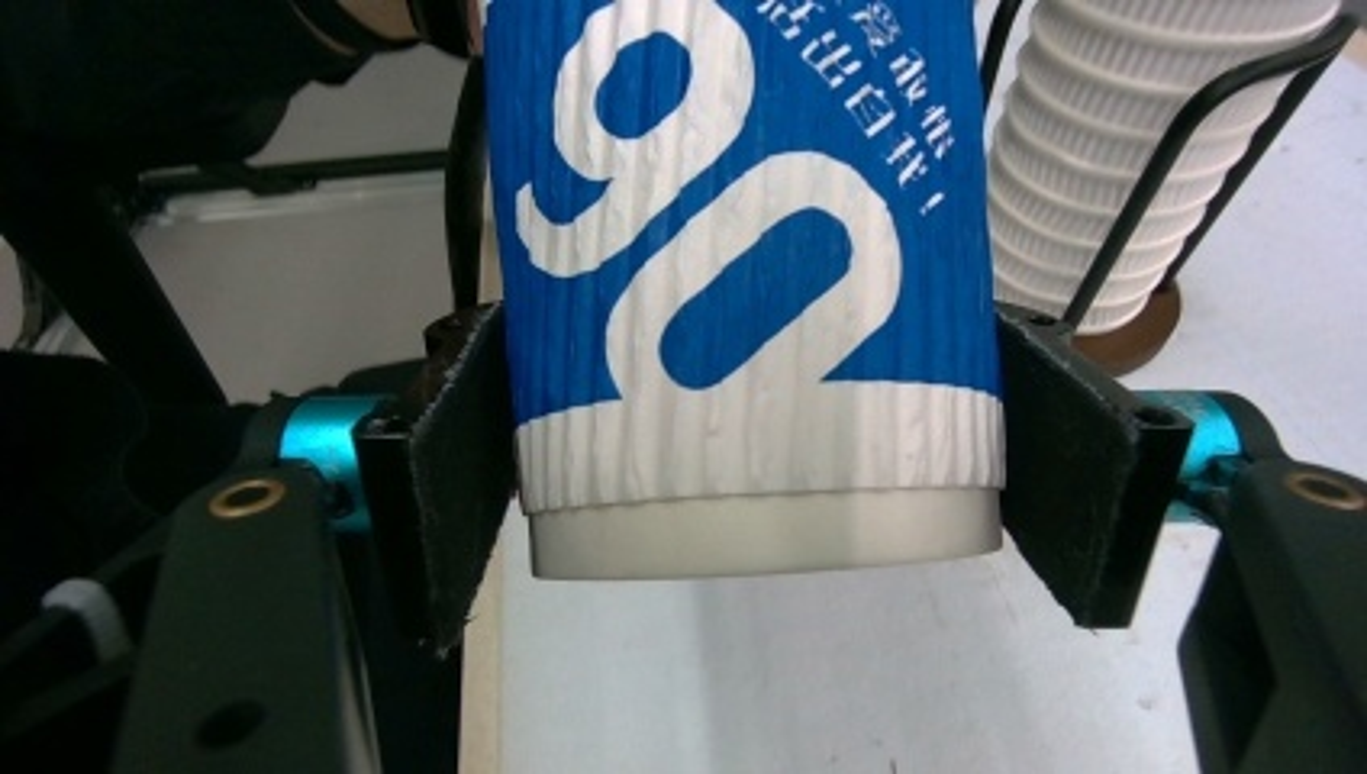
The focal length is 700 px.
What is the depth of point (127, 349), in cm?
42.3
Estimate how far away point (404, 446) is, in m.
0.07
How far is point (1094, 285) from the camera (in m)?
0.24
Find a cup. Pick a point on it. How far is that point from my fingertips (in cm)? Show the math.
Where the fingertips would meet: at (739, 426), depth ~ 11.2 cm
Cup: at (736, 140), depth ~ 7.8 cm
Ahead = object depth - fingertip depth = 7.8 - 11.2 = -3.4 cm
Right of the fingertips ~ -0.3 cm
Down from the fingertips ~ -3.4 cm
Distance = sqrt(ahead**2 + right**2 + down**2) = sqrt((-3.4)**2 + (-0.3)**2 + (-3.4)**2) = 4.8 cm
